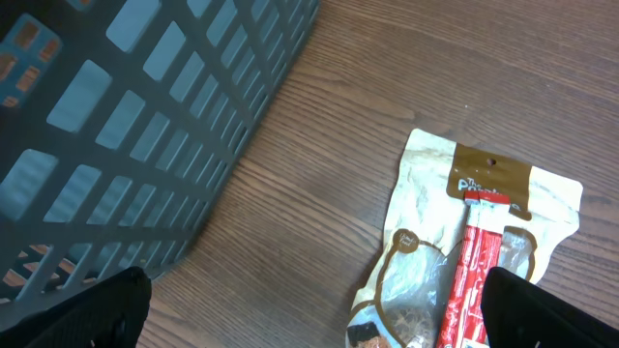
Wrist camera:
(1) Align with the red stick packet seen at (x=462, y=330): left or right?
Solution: Right.
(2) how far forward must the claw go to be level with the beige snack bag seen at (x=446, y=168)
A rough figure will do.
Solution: ~19 centimetres.
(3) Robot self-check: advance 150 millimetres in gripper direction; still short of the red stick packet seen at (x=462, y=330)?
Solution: No.
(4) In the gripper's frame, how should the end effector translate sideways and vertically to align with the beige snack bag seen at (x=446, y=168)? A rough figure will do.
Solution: 13 centimetres right, 5 centimetres down.
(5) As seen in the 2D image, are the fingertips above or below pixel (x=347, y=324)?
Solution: Above.
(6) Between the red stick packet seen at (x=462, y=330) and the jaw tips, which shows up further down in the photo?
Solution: The red stick packet seen at (x=462, y=330).
